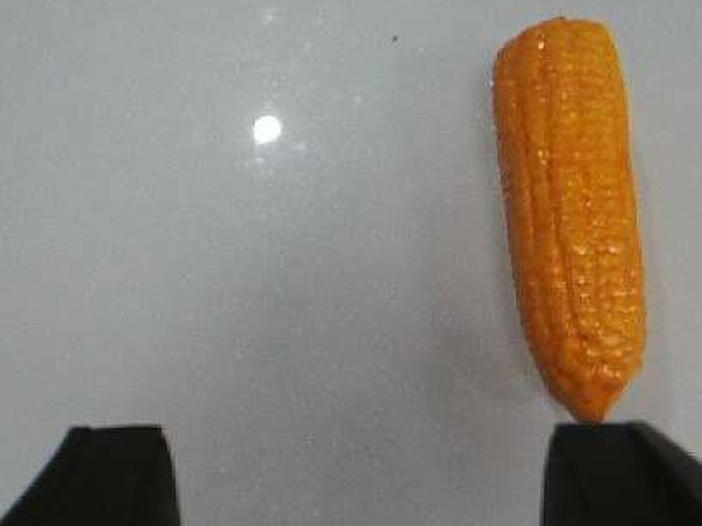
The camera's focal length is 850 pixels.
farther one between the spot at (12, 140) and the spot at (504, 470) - The spot at (12, 140).
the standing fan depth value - No standing fan visible.
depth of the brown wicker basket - No brown wicker basket in this image.
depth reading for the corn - 26 cm.
